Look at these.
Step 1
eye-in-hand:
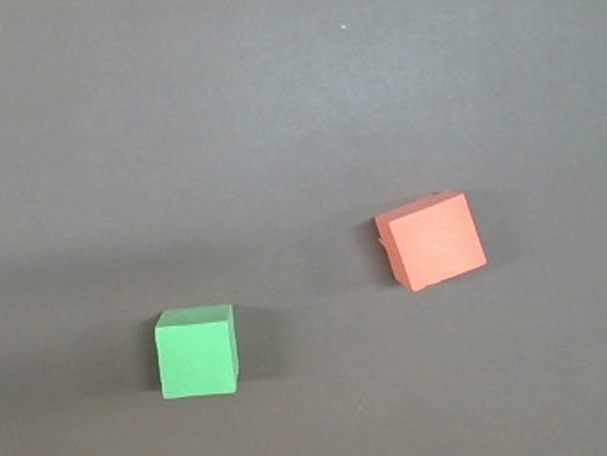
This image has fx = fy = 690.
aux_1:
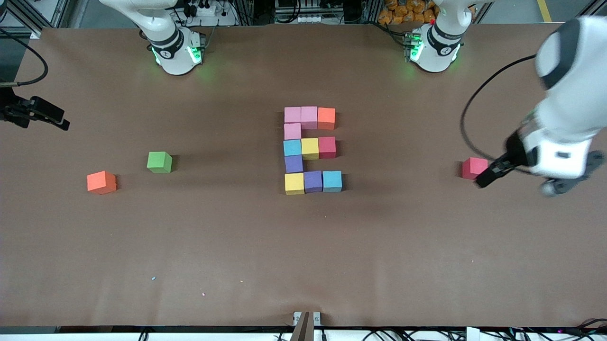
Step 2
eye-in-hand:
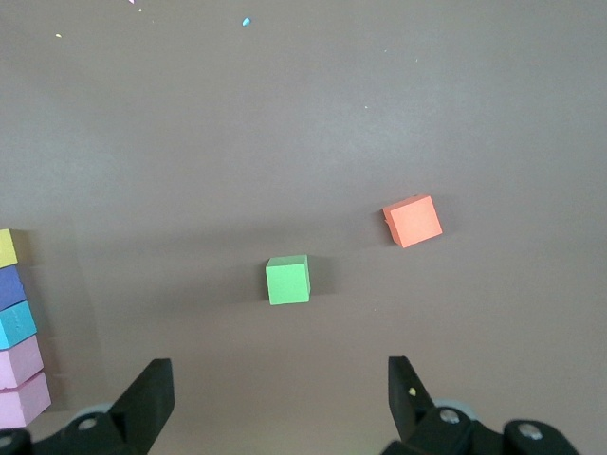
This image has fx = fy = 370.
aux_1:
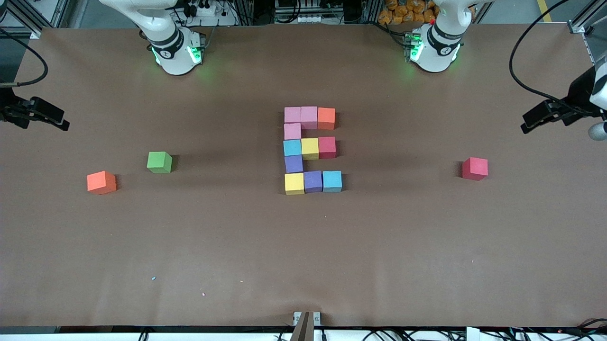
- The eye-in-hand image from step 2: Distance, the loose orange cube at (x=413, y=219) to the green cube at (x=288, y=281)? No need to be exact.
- ~20 centimetres.
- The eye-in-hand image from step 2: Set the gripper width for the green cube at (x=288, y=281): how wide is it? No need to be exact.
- ~6 centimetres.
